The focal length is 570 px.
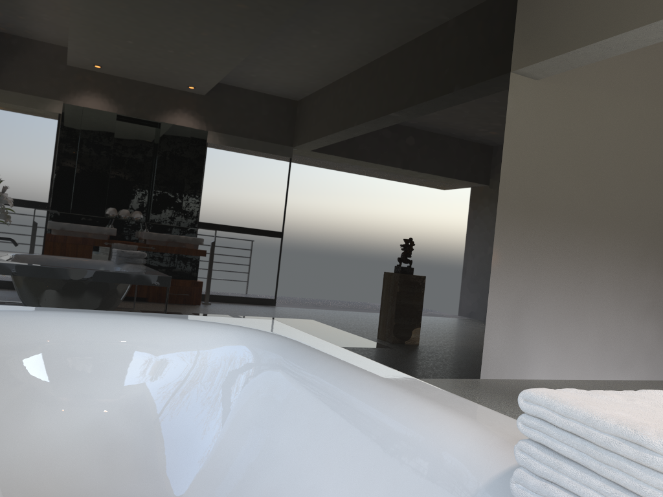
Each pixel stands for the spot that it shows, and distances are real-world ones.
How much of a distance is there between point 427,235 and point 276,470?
2.80m

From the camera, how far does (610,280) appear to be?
4.84m

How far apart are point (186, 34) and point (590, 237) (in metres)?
3.49

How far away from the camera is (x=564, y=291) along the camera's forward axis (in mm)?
4618

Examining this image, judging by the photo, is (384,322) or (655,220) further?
(655,220)

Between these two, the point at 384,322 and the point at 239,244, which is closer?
the point at 239,244

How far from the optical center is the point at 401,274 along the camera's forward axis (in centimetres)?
395

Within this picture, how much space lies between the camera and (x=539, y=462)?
70 centimetres

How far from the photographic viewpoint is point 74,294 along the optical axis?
3.06 m

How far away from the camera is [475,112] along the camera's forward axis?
165 inches

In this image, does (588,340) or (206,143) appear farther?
(588,340)

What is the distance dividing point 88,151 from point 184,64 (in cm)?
73

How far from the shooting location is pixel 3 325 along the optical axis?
172 centimetres

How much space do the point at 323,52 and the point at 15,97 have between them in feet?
5.86

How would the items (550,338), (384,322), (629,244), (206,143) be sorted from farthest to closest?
(629,244) > (550,338) > (384,322) > (206,143)

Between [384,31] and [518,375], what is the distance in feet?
8.98

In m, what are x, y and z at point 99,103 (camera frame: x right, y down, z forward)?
(-1.25, -0.75, 3.09)

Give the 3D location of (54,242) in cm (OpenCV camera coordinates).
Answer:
(-145, 0, 302)

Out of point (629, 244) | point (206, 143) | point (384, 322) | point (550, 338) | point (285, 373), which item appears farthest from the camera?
point (629, 244)

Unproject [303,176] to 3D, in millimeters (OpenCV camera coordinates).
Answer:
(-177, -419, 3617)

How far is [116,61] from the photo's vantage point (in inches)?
123

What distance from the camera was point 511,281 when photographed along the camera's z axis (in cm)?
437

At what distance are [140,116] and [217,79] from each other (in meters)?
0.50
